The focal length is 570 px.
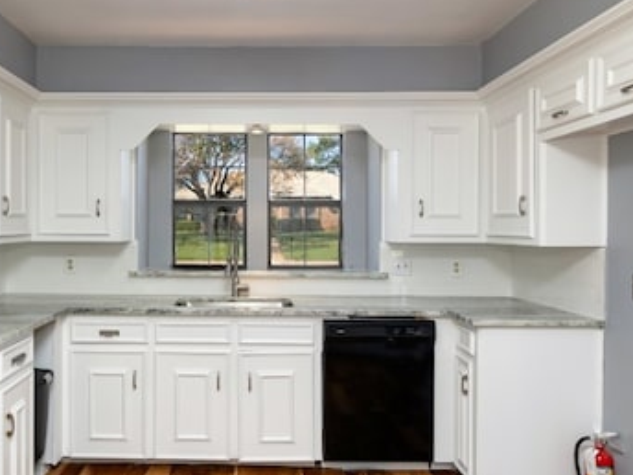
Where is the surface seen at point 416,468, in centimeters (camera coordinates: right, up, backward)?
(53, -127, -326)

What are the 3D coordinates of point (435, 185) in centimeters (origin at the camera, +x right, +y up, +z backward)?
(69, 32, -356)

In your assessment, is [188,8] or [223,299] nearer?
[188,8]

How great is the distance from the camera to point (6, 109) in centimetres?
281

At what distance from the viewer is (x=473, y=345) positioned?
2996 mm

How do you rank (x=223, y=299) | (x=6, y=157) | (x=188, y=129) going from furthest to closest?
(x=188, y=129), (x=223, y=299), (x=6, y=157)

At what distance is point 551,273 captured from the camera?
11.1 feet

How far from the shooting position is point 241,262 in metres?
4.73

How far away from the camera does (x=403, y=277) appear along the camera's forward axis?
378 cm

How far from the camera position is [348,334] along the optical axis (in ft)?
10.3

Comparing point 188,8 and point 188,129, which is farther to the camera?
point 188,129

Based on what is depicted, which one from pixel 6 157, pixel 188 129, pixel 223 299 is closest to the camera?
pixel 6 157

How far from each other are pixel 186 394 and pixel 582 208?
2.23m

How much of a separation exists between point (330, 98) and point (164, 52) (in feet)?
3.57

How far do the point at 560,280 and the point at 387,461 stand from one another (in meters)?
1.35

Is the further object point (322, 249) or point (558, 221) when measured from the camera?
point (322, 249)

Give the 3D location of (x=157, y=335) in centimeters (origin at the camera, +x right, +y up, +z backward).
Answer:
(-89, -55, -306)

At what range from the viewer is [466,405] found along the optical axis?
308cm

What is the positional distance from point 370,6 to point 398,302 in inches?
66.7

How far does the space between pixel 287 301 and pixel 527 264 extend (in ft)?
4.80

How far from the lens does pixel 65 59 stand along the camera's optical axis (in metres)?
3.44

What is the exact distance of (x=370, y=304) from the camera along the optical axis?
11.2 ft

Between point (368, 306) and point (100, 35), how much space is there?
226 centimetres
